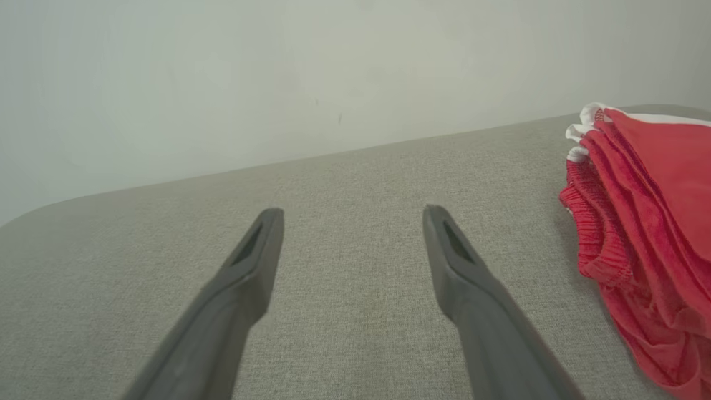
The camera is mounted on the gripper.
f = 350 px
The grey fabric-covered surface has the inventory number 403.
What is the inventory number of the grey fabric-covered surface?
Its inventory number is 403.
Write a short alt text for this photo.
A gripper's view of a grey fabric surface with folded red and white cloth at the right.
Depth estimate for point (211,242), please. (in inches) A rough figure will do. Tell me briefly.
Roughly 13 in.
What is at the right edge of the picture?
Folded red and white fabric
The point near (702,245) further away than point (359,42)? Return a boolean.
false
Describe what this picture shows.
Two grey gripper fingers reach over a grey fabric-covered surface in front of a plain pale wall, with folded red and white cloth on the right.
Which of point (219,244) and point (139,25) is at the front, depth-wise? Tell me briefly.
It looks like point (219,244) is nearer.
